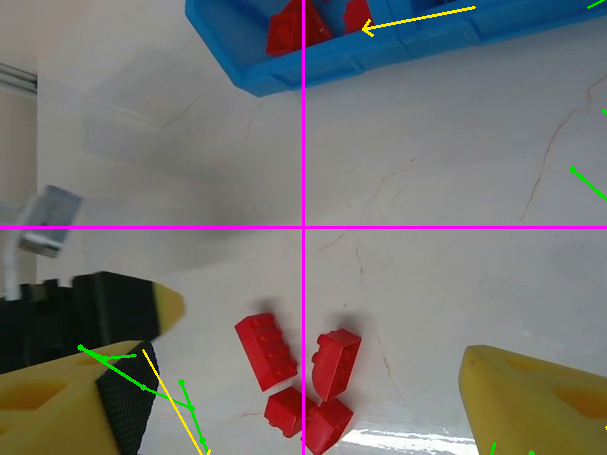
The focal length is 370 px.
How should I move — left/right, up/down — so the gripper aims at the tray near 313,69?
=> 0.005 meters right, 0.052 meters up
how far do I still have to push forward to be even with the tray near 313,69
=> 0.250 meters
